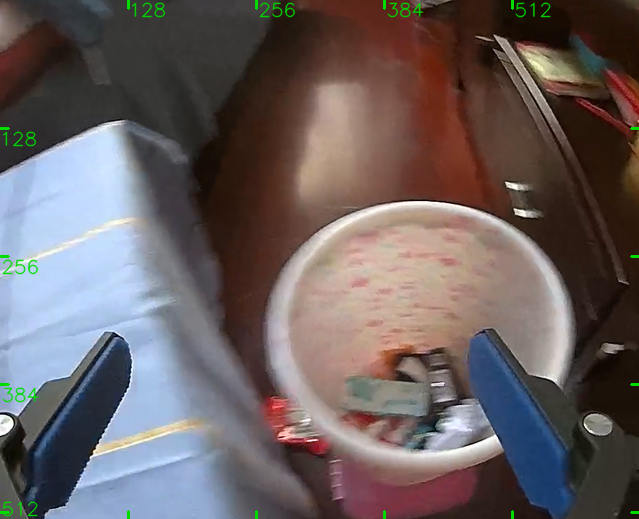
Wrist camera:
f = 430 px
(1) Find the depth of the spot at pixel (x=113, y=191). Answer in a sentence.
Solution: The distance from the camera to the spot at pixel (x=113, y=191) is 29.4 centimeters.
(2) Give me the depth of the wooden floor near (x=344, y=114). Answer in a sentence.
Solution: Seen from the camera, the wooden floor near (x=344, y=114) lies at a depth of 123.0 centimeters.
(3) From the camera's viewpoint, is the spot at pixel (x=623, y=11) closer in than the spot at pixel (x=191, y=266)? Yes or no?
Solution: Yes
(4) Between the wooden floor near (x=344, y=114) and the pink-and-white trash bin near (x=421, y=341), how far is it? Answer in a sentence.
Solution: Taking depth into account, the pink-and-white trash bin near (x=421, y=341) and the wooden floor near (x=344, y=114) are 90.5 centimeters apart.
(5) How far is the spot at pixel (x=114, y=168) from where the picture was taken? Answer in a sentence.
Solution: The estimated depth of the spot at pixel (x=114, y=168) from the camera is 31.7 centimeters.
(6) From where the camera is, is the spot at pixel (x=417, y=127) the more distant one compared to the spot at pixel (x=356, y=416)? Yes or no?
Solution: Yes
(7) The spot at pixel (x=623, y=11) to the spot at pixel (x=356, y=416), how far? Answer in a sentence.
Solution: The actual distance between the spot at pixel (x=623, y=11) and the spot at pixel (x=356, y=416) is close to 50.1 centimeters.
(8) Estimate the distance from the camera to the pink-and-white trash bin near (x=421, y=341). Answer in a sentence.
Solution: From the viewpoint of this photo, the pink-and-white trash bin near (x=421, y=341) is 50.4 centimeters away.
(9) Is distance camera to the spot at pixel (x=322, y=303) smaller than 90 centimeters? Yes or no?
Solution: Yes
